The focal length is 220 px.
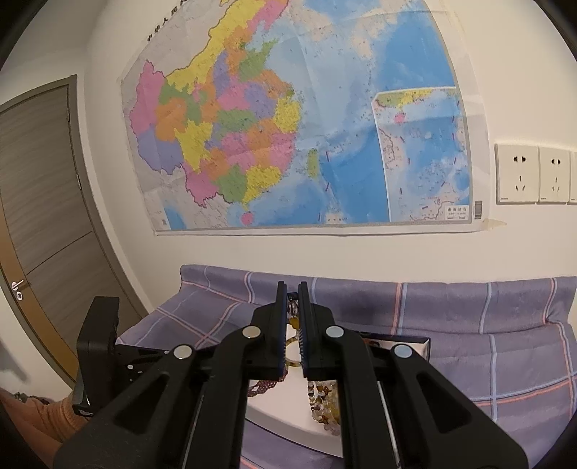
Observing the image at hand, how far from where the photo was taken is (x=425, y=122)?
230 millimetres

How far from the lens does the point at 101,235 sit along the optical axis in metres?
1.069

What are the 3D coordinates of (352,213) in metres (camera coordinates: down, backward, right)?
(-0.031, -0.342, 0.098)

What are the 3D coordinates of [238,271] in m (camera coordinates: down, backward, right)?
(0.097, -0.539, -0.130)

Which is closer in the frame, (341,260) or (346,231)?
(346,231)

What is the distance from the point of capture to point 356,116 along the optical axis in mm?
272

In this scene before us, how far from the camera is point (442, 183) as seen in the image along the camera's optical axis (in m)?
0.253

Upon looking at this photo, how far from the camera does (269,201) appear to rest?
16.16 inches

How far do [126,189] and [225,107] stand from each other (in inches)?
27.75

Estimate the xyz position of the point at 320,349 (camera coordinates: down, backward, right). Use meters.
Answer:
(0.043, -0.072, 0.011)

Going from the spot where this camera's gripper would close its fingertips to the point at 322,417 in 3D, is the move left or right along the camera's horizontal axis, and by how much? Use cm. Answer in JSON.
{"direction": "right", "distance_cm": 3.8}

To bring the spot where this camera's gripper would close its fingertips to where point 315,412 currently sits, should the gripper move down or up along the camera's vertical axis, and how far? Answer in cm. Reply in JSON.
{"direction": "down", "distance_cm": 19.5}

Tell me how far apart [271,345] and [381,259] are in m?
0.323

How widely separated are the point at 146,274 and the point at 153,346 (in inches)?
33.26

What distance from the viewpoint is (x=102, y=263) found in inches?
42.17

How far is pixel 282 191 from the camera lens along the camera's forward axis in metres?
0.387

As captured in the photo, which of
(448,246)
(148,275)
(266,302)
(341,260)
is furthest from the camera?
(148,275)

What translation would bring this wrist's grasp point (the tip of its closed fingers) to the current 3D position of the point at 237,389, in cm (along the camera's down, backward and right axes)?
(0.8, 7.9, -1.6)

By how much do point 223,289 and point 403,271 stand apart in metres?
0.447

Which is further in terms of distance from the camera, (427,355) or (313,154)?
(313,154)

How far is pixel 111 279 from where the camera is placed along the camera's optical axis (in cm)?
112.3

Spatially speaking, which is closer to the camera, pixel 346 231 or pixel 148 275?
pixel 346 231

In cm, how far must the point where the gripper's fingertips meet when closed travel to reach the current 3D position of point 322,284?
30.1

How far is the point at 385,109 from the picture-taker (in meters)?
0.249

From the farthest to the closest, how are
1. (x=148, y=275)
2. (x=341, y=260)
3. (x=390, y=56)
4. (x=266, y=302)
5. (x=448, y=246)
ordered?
(x=148, y=275), (x=266, y=302), (x=341, y=260), (x=448, y=246), (x=390, y=56)

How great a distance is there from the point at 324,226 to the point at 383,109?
21.5cm

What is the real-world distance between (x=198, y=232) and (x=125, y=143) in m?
0.513
